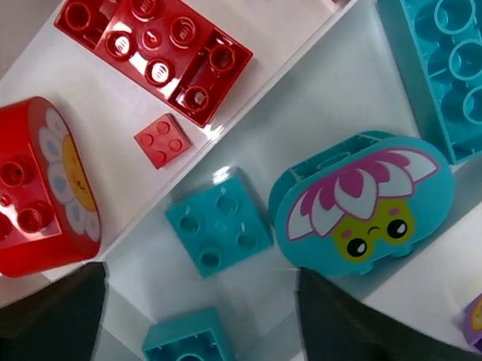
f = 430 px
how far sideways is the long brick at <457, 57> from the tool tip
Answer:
Right: 8.9 centimetres.
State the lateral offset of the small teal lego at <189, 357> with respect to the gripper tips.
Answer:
Left: 0.5 centimetres.
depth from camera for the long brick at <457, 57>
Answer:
~14.6 centimetres.
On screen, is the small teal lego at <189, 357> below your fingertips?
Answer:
Yes.
